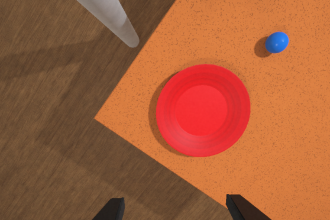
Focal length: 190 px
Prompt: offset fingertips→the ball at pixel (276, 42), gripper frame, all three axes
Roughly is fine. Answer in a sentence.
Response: My fingers reach the ball at pixel (276, 42) once I move 21 cm right, 13 cm up and 27 cm forward.

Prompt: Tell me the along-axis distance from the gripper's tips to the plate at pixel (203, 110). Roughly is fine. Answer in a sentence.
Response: The remaining forward travel before the fingers are even with the plate at pixel (203, 110) is 30 cm.

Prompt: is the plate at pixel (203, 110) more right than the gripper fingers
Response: yes

